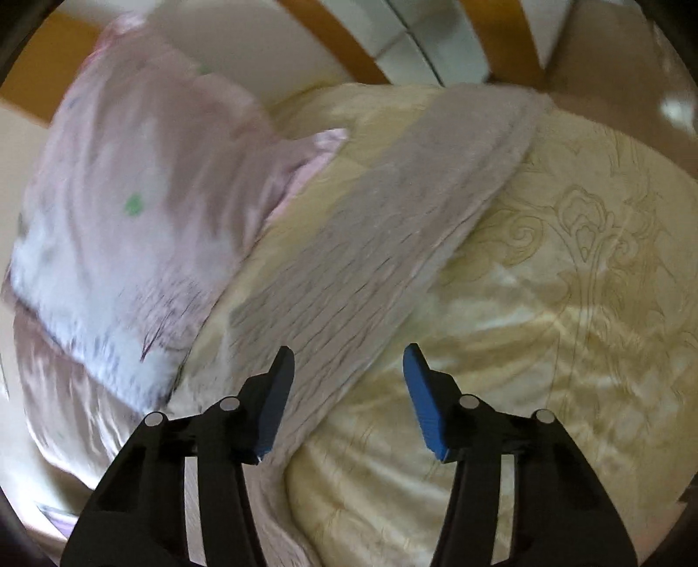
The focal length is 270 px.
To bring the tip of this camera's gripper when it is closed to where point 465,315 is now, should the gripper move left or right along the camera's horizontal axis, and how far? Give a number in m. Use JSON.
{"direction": "right", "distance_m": 0.053}

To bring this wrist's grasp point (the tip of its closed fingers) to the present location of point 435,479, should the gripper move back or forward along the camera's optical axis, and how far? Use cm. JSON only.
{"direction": "back", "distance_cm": 3.6}

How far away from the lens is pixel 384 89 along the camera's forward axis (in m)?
0.214

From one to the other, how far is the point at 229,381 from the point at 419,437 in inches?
6.60

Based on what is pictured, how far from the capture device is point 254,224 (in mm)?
237

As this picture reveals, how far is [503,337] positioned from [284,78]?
43.6 centimetres

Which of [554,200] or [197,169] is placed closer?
[554,200]

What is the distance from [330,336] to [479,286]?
9.0 centimetres

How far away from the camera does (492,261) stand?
0.114 m

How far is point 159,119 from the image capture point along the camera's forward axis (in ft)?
0.548

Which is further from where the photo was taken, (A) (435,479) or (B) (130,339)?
(B) (130,339)

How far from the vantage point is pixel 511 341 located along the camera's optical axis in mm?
98

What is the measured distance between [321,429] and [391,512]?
0.064 meters

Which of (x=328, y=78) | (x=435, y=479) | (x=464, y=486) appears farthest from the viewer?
(x=328, y=78)

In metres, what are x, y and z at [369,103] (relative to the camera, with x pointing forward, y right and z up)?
(0.218, 0.020, 0.175)

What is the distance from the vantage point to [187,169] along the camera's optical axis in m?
0.189

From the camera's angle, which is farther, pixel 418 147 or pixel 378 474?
pixel 418 147

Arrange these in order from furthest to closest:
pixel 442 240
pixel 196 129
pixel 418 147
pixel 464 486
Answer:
pixel 196 129 → pixel 418 147 → pixel 442 240 → pixel 464 486

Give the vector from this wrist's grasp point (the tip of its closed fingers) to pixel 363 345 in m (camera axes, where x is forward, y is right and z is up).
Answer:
(0.015, 0.007, 0.003)

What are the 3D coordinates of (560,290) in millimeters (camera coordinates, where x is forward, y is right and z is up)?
(88, 90, -3)

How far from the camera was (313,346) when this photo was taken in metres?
0.164

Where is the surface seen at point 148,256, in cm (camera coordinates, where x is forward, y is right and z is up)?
(19.3, -18.1, 2.5)

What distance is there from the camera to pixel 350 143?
8.38 inches

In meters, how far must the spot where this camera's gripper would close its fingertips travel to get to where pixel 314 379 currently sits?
0.041

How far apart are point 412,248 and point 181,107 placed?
250 millimetres

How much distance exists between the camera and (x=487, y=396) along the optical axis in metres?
0.096

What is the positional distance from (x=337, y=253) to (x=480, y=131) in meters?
0.128
